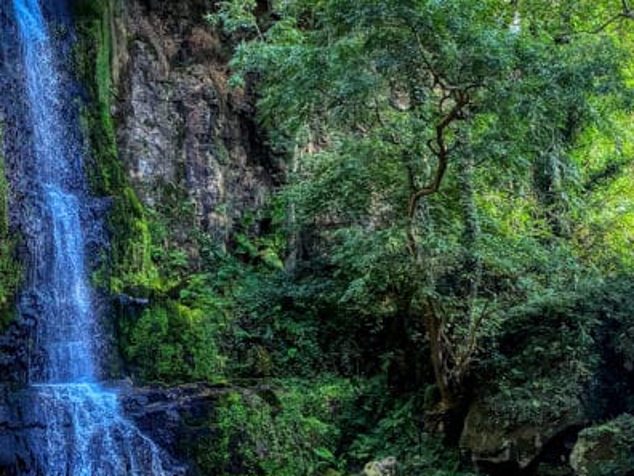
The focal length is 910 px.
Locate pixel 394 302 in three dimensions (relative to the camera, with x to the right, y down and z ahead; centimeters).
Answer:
(148, 133, 1897)

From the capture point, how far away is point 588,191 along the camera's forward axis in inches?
754

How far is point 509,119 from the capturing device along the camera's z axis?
1504 cm

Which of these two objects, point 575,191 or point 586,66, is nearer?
point 586,66

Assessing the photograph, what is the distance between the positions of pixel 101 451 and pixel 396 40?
25.8ft

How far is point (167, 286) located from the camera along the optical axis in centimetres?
1929

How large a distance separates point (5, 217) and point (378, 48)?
7.68m

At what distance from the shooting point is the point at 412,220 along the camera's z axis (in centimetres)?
1615

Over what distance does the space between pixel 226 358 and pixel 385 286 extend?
3594 millimetres

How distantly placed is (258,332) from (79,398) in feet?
18.3

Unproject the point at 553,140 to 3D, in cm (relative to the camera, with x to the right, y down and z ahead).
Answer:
(365, -148, 1598)

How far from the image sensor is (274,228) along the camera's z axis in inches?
931

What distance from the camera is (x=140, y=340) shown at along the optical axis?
17966 millimetres

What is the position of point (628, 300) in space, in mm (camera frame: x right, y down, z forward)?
(4837, 1077, 15765)

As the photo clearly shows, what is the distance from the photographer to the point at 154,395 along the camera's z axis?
52.1ft

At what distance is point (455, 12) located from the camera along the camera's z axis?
572 inches

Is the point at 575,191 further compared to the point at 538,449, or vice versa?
the point at 575,191

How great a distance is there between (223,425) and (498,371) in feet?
15.6

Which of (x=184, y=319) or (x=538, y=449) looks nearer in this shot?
(x=538, y=449)

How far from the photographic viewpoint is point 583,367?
49.9ft

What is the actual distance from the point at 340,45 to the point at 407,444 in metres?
7.08
